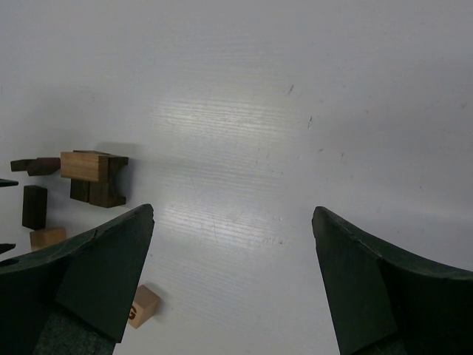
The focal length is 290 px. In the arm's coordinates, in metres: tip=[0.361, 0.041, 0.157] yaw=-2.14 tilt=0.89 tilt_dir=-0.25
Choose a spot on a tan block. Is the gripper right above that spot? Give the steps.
Tan block: at (86, 166)
Spot straight below the gripper: (292, 188)
Offset right in the picture ≈ -0.218 m
Offset up in the picture ≈ 0.020 m
Picture right, in the arm's axes = (cos(yaw), sin(yaw)) = (cos(-2.14), sin(-2.14)) = (-0.539, -0.842)
Picture up, in the arm's axes = (-sin(yaw), cos(yaw)) = (0.842, -0.539)
Move = offset right × picture right + offset up × picture up = -0.218 × (-0.539, -0.842) + 0.020 × (0.842, -0.539) = (0.134, 0.173) m
New position = tip + move = (0.361, 0.041) + (0.134, 0.173) = (0.495, 0.214) m
Length of the move = √(0.134² + 0.173²) = 0.219 m
Lined up (within 0.02 m)? 0.219 ≥ 0.02, so no
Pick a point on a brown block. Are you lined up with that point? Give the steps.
Brown block: at (146, 301)
Spot straight below the gripper: (292, 188)
Offset right in the picture ≈ -0.167 m
Offset up in the picture ≈ -0.138 m
Picture right, in the arm's axes = (cos(yaw), sin(yaw)) = (cos(-2.14), sin(-2.14)) = (-0.539, -0.842)
Picture up, in the arm's axes = (-sin(yaw), cos(yaw)) = (0.842, -0.539)
Move = offset right × picture right + offset up × picture up = -0.167 × (-0.539, -0.842) + (-0.138) × (0.842, -0.539) = (-0.026, 0.215) m
New position = tip + move = (0.361, 0.041) + (-0.026, 0.215) = (0.335, 0.256) m
Length of the move = √((-0.026)² + 0.215²) = 0.217 m
Lined up (within 0.02 m)? 0.217 ≥ 0.02, so no
